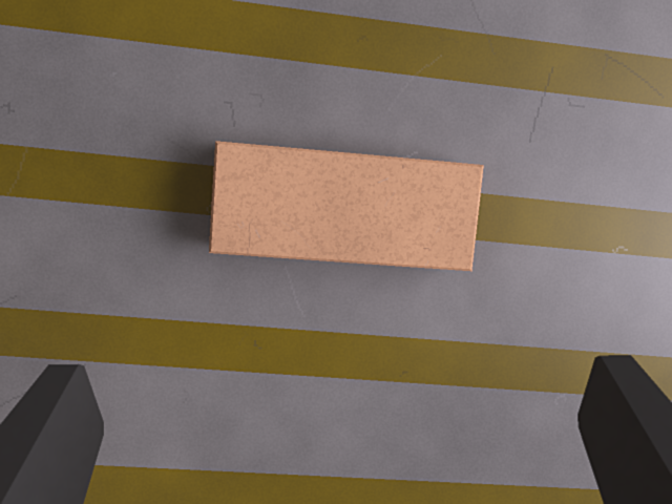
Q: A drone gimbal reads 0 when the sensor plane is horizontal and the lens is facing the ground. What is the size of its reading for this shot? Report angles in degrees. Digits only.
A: 10
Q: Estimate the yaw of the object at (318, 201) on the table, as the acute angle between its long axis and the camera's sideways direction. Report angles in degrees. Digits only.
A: 5
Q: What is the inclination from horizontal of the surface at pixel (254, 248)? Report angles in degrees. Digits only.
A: 1
